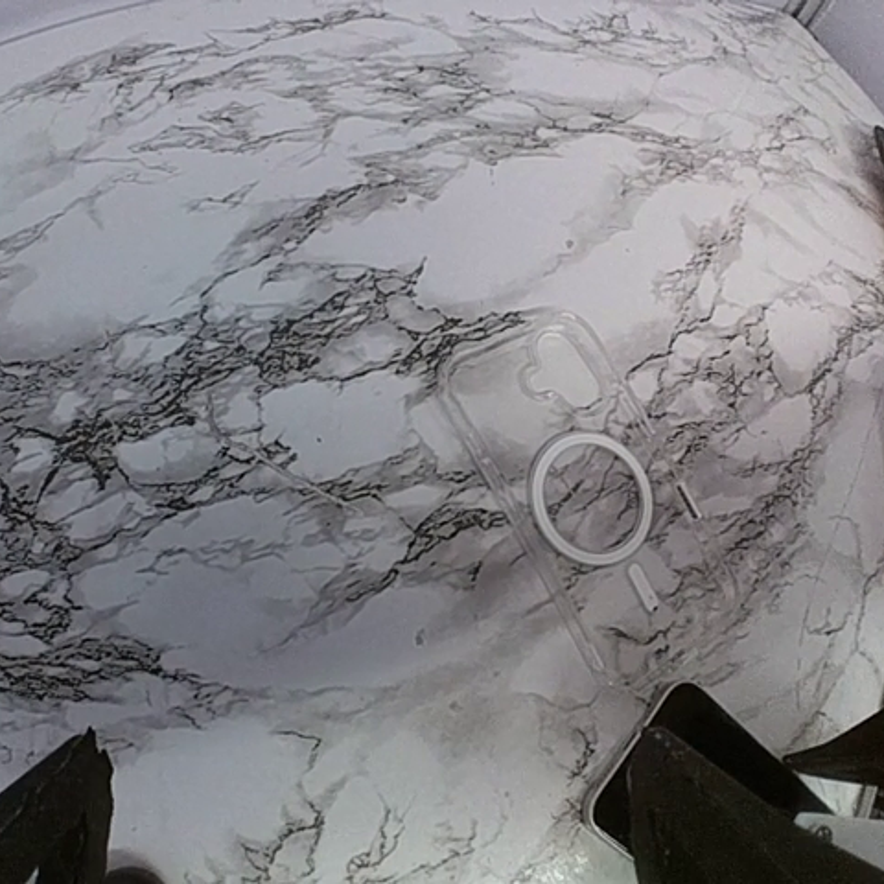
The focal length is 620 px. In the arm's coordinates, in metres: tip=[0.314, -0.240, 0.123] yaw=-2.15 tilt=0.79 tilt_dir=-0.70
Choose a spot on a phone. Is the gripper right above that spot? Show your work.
Phone: at (686, 709)
Where the gripper would land: (330, 723)
Offset right in the image: about 0.140 m
Offset up in the image: about -0.006 m, ignoring height (the point only appears above the landing spot because of the viewpoint)
Image right, in the arm's axes = (cos(yaw), sin(yaw)) = (cos(-2.15), sin(-2.15)) = (-0.547, -0.837)
Image up, in the arm's axes = (-sin(yaw), cos(yaw)) = (0.837, -0.547)
Move = offset right * image right + offset up * image up = 0.140 * (-0.547, -0.837) + (-0.006) * (0.837, -0.547) = (-0.082, -0.114) m
New position = tip + move = (0.314, -0.240) + (-0.082, -0.114) = (0.232, -0.354) m
Length of the move = sqrt((-0.082)^2 + (-0.114)^2) = 0.140 m
Lined up (within 0.02 m)? 0.140 >= 0.02, so no
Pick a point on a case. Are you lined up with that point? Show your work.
Case: at (538, 385)
Where the gripper would land: (330, 723)
Offset right in the image: about 0.087 m
Offset up in the image: about 0.132 m
Image right, in the arm's axes = (cos(yaw), sin(yaw)) = (cos(-2.15), sin(-2.15)) = (-0.547, -0.837)
Image up, in the arm's axes = (-sin(yaw), cos(yaw)) = (0.837, -0.547)
Move = offset right * image right + offset up * image up = 0.087 * (-0.547, -0.837) + 0.132 * (0.837, -0.547) = (0.063, -0.145) m
New position = tip + move = (0.314, -0.240) + (0.063, -0.145) = (0.377, -0.385) m
Length of the move = sqrt(0.063^2 + (-0.145)^2) = 0.158 m
Lined up (within 0.02 m)? 0.158 >= 0.02, so no
